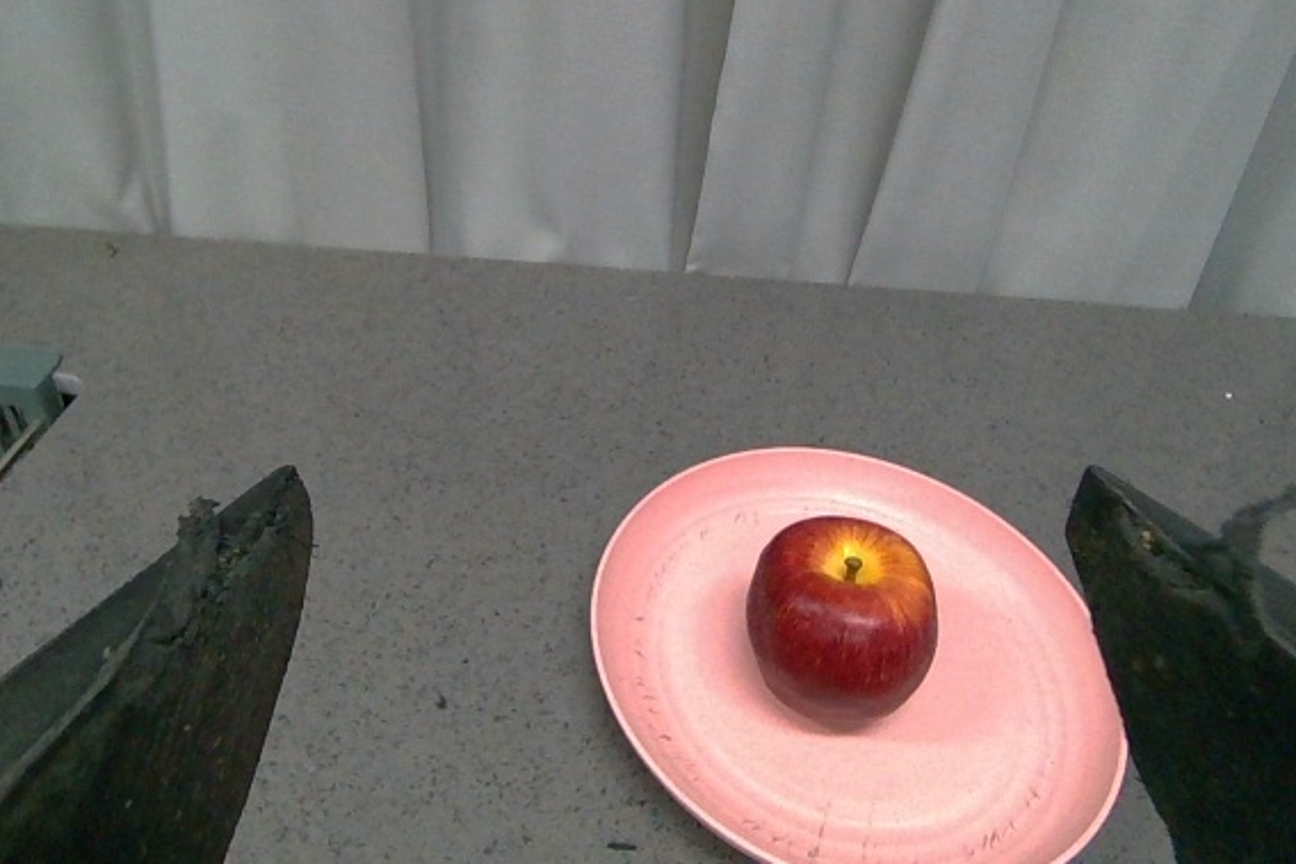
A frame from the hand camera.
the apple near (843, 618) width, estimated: 7.4 cm.
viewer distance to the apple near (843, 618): 35.0 cm.
